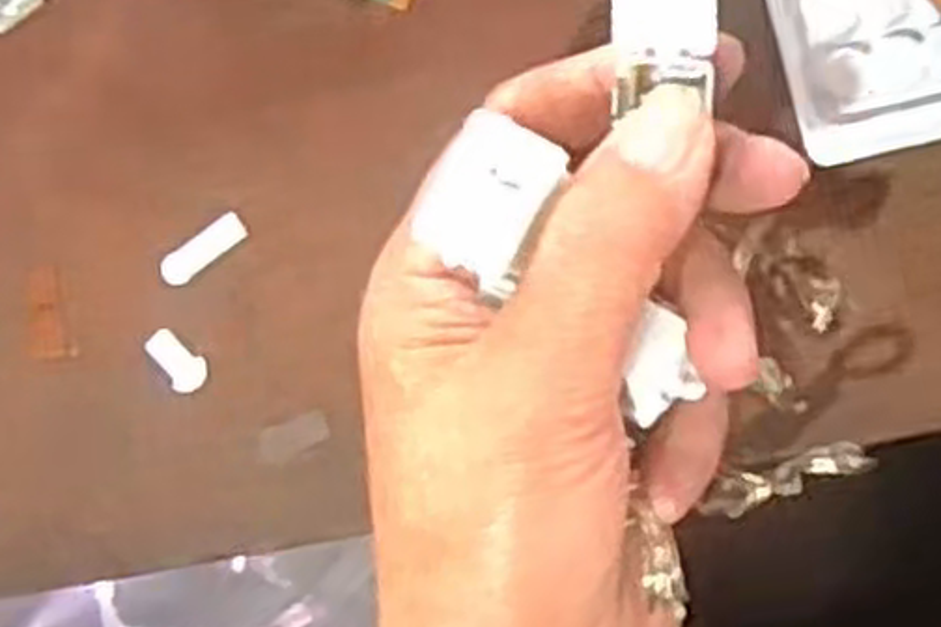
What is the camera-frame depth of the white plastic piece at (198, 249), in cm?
34.0
